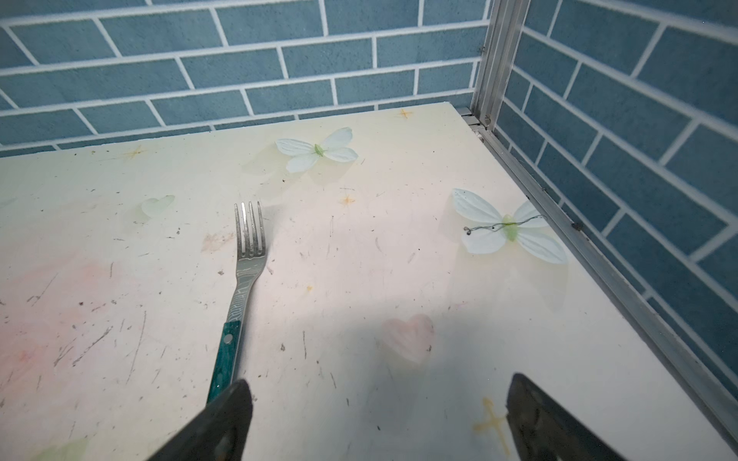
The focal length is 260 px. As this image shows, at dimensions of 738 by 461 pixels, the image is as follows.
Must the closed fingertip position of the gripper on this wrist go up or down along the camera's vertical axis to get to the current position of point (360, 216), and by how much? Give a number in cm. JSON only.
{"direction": "up", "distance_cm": 7.4}

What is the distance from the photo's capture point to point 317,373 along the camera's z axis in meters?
0.17

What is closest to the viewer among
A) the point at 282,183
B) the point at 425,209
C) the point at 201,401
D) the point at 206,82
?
the point at 201,401

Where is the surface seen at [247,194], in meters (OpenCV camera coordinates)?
(-0.143, -0.049, 0.291)

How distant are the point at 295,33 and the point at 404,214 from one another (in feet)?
0.89

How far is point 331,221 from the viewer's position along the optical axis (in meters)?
0.26

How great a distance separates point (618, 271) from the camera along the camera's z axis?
10.43 inches

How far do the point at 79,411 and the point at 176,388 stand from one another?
5.8 centimetres

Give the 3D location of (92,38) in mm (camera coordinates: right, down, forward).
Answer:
(-329, -221, 304)

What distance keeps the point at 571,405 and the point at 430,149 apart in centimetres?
27.3

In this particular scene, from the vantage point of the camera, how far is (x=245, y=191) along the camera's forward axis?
294 mm

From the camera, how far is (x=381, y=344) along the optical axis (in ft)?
0.60

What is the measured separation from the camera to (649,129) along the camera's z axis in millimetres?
223

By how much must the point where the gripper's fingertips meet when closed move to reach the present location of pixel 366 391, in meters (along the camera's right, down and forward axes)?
(-0.005, 0.038, 0.069)

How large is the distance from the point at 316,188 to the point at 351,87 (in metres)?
0.19

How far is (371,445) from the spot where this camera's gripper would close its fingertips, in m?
0.08

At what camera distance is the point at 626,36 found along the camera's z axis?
0.23 metres

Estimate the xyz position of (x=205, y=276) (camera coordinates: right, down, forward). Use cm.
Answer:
(-14.5, 2.8, 22.2)

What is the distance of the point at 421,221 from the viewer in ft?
0.83

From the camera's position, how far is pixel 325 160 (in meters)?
0.33

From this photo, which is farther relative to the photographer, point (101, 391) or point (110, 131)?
point (110, 131)

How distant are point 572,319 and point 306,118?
40.8 centimetres

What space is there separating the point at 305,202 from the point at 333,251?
7.5 cm

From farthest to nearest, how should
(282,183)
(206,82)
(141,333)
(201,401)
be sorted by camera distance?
1. (206,82)
2. (282,183)
3. (141,333)
4. (201,401)

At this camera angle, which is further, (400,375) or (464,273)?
(464,273)

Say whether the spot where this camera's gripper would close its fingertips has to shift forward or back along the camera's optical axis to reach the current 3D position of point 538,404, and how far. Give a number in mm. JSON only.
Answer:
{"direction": "back", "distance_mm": 18}
